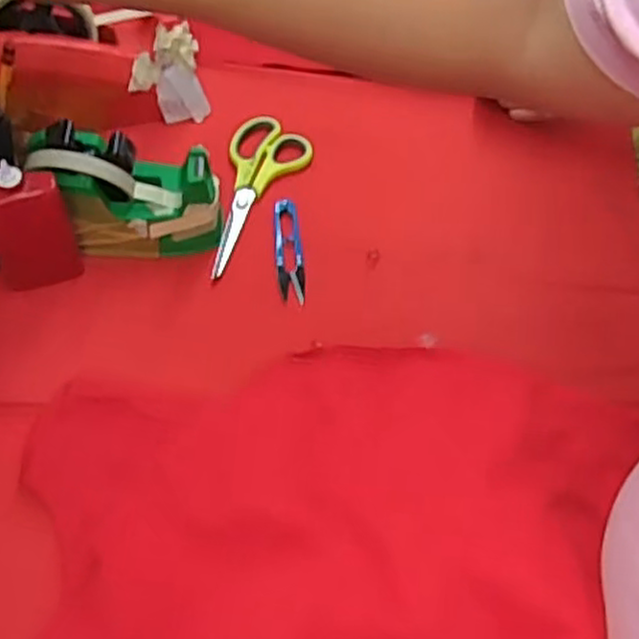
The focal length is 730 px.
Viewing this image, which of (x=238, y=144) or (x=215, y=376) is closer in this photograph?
(x=215, y=376)

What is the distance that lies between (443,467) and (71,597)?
0.245 meters

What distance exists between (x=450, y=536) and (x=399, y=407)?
0.100 metres

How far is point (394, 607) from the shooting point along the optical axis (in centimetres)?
42.1

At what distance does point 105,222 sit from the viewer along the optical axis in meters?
0.590

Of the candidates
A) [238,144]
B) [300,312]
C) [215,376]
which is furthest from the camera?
[238,144]

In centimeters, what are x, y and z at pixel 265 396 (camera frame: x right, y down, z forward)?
(-3.7, 5.6, 51.8)

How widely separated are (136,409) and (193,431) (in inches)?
1.93

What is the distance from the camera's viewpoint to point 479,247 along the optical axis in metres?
0.656

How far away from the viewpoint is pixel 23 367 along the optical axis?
0.549 meters

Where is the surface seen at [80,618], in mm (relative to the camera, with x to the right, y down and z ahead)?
(-142, 181, 435)

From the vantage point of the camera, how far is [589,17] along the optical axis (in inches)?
12.15

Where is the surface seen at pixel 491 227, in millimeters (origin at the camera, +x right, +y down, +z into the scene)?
(158, -82, 666)

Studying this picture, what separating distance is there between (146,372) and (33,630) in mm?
188

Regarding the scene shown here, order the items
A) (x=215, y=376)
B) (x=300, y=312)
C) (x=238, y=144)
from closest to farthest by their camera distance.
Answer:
(x=215, y=376) → (x=300, y=312) → (x=238, y=144)

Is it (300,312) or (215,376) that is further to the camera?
(300,312)

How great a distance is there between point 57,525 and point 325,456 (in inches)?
7.03

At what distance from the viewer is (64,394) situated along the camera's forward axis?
0.534 meters

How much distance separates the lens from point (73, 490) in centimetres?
48.6

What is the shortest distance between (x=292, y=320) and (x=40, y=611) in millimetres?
276

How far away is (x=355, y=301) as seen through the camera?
61.3 cm

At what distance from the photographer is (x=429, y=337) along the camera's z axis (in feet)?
1.949
